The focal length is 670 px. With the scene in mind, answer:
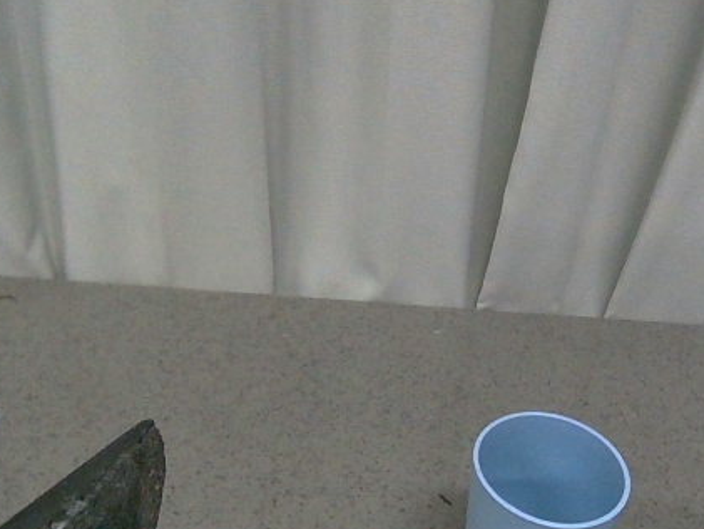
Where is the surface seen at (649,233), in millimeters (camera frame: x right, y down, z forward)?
(266, -28, 590)

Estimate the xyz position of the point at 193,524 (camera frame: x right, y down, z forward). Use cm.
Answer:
(-10.0, 16.4, 41.1)

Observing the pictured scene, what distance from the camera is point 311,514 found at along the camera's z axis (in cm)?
42.0

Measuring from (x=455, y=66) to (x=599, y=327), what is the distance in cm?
28.1

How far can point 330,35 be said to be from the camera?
0.546 metres

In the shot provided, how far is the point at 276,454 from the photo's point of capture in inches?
18.38

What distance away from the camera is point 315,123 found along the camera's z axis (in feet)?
1.905

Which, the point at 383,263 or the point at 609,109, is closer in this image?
the point at 609,109

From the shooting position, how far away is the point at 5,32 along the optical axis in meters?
0.571

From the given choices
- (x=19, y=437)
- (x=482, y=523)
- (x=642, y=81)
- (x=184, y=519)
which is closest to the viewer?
(x=482, y=523)

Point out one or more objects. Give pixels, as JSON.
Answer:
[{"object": "blue cup", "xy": [547, 519]}]

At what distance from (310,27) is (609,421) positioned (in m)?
0.391

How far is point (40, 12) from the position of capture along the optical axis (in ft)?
1.784

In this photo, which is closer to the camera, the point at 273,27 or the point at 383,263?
the point at 273,27

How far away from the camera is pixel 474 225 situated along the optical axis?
61.8 centimetres

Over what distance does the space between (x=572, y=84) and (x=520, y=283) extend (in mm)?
187

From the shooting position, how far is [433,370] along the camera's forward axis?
561 millimetres

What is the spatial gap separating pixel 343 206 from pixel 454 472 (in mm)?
265
